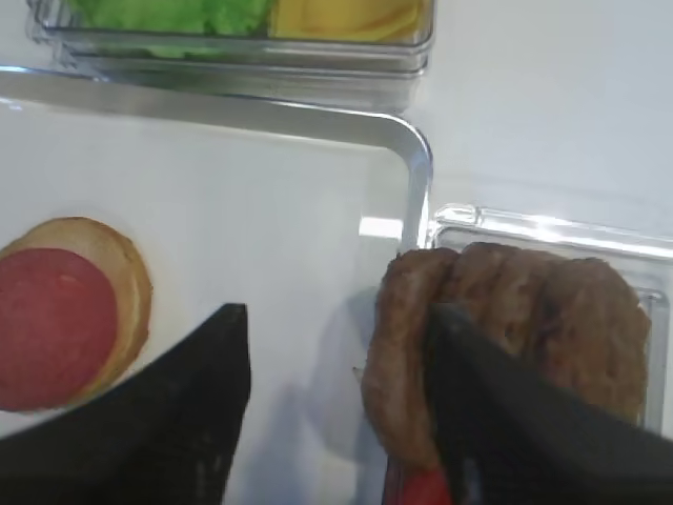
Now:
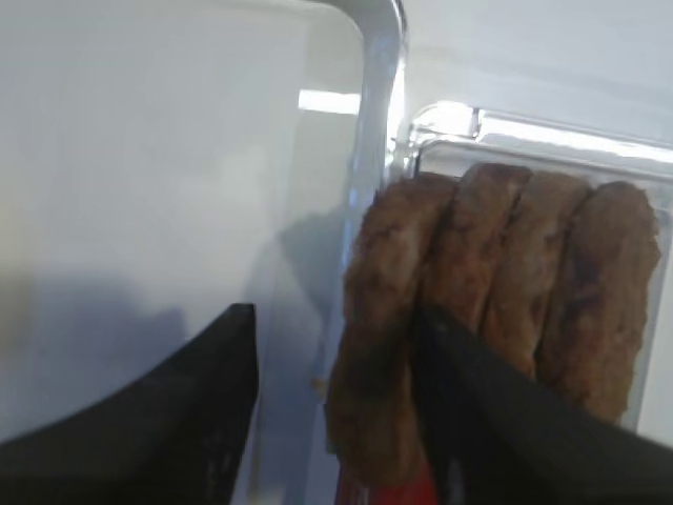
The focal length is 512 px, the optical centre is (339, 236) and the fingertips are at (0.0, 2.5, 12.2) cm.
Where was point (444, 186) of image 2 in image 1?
[448, 253]
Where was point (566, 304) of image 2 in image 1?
[538, 333]
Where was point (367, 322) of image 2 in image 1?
[388, 325]
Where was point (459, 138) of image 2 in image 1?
[466, 226]
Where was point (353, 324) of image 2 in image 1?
[379, 327]
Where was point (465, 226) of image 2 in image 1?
[459, 277]
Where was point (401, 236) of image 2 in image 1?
[410, 275]
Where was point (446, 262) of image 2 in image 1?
[444, 299]
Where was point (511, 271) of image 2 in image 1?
[493, 307]
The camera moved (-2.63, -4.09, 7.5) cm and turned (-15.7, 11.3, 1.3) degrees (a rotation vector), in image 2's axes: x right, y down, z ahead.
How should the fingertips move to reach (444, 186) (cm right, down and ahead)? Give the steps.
In image 1: (448, 253)
Lens distortion: small
With the camera's turn undone = (448, 253) rotated by (15.7, -11.3, -1.3) degrees = (345, 110)
Shift in x = 345 - 444 = -99 px
Pixels from centre = 345 - 339 = 6 px
Depth = (focal length · move right - pixels from centre · move ahead) / shift = (512 · (-2.63) - 6 · 7.5) / (-99) = (-1346.56 - 45) / (-99) = -1391.56 / (-99) = 14.1 cm
Right of the camera = (x - centre x) · depth / focal length = (444 - 339) · 14.1 / 512 = 2.9 cm
Down from the camera = (y - centre y) · depth / focal length = (186 - 236) · 14.1 / 512 = -1.4 cm
Offset = (right, down, depth) - fingertips = (2.9, -1.4, 14.1) - (0.0, 2.5, 12.2) = (2.9, -3.9, 1.9) cm
Between the fingers? no
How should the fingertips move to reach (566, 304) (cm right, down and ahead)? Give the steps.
In image 1: (538, 333)
Lens distortion: small
With the camera's turn undone = (538, 333) rotated by (15.7, -11.3, -1.3) degrees = (427, 187)
Shift in x = 427 - 566 = -139 px
Pixels from centre = 427 - 339 = 88 px
Depth = (focal length · move right - pixels from centre · move ahead) / shift = (512 · (-2.63) - 88 · 7.5) / (-139) = (-1346.56 - 660) / (-139) = -2006.56 / (-139) = 14.4 cm
Right of the camera = (x - centre x) · depth / focal length = (566 - 339) · 14.4 / 512 = 6.4 cm
Down from the camera = (y - centre y) · depth / focal length = (304 - 236) · 14.4 / 512 = 1.9 cm
Offset = (right, down, depth) - fingertips = (6.4, 1.9, 14.4) - (0.0, 2.5, 12.2) = (6.4, -0.6, 2.2) cm
Between the fingers? no
